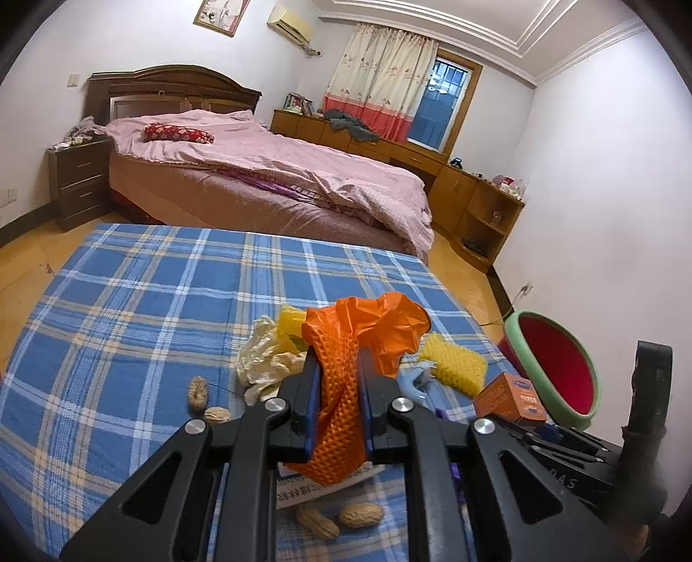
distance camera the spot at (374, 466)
13.7 cm.

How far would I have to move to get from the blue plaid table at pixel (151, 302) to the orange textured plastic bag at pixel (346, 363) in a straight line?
~20.8 cm

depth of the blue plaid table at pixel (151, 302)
20.5 cm from the camera.

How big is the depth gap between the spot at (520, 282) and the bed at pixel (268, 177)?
by 71.8 cm

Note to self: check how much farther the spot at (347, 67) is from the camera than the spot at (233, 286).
My estimate is 240.3 cm.

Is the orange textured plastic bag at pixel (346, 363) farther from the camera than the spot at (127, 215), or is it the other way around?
The spot at (127, 215) is more distant.

